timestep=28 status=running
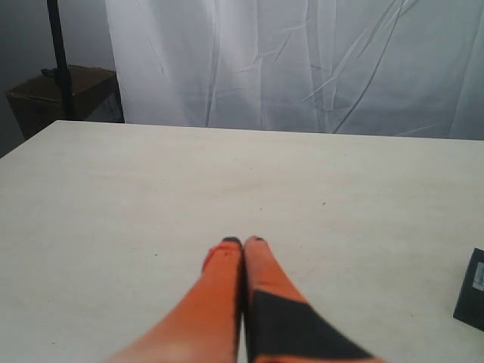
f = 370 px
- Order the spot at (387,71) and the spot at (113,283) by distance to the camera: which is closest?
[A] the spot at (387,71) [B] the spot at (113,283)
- B
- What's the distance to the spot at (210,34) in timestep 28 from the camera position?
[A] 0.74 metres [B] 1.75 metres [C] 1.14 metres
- A
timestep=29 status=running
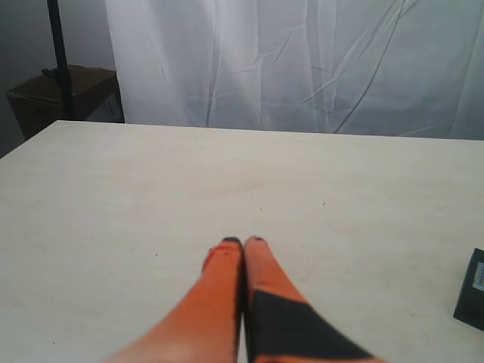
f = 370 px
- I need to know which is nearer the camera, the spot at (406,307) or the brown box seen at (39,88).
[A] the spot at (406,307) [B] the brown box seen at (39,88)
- A
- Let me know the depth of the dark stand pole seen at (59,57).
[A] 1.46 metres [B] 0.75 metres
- B
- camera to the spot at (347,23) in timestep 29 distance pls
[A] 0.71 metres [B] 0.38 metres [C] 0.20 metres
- A
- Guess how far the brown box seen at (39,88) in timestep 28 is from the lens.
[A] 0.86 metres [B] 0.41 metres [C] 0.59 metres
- A
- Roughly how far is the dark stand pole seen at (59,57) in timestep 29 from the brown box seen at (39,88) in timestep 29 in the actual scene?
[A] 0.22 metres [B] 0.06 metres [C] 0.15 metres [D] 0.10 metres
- C
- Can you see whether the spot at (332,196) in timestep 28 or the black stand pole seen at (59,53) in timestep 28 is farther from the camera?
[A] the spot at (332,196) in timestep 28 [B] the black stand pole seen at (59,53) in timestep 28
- B
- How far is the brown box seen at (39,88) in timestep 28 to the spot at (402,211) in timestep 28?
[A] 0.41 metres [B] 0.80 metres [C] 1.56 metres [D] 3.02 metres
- B
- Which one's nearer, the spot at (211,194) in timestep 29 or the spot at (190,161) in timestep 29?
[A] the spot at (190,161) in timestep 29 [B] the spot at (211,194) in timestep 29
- B
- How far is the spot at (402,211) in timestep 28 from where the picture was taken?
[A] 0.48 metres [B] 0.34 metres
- A
